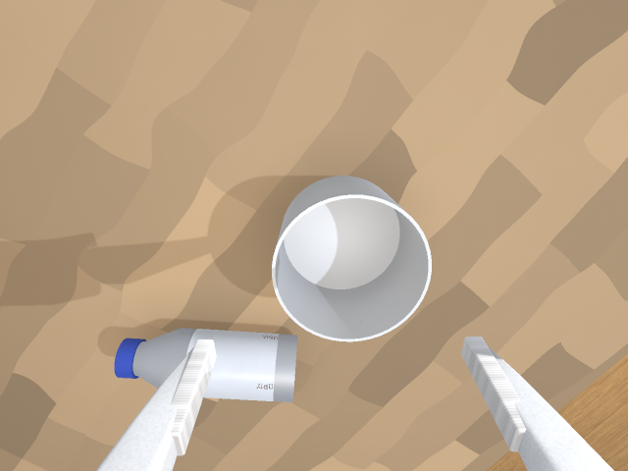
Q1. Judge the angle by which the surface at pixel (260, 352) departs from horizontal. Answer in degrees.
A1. 60

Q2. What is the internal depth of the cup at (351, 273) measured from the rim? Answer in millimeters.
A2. 68

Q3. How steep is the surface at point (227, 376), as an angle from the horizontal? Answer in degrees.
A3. 19

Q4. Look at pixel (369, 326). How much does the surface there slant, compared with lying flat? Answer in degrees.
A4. 89

